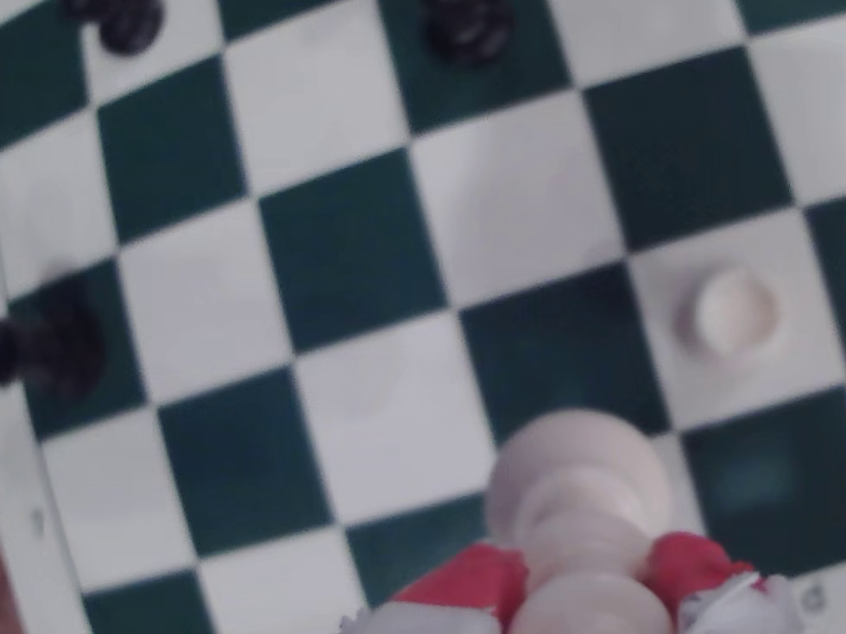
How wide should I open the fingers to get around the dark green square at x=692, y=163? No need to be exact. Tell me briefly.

Around 34 millimeters, I'd say.

